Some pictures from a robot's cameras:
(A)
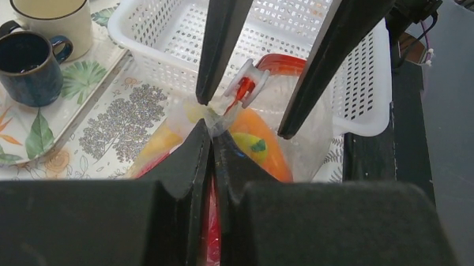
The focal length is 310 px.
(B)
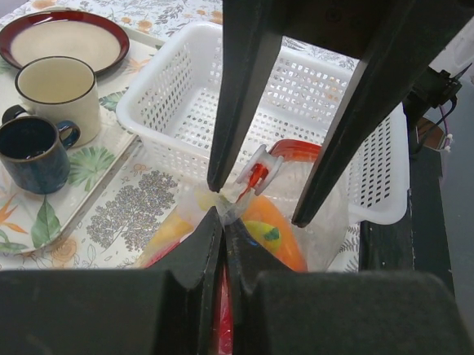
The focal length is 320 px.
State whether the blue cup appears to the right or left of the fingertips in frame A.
Left.
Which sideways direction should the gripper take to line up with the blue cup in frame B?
Left.
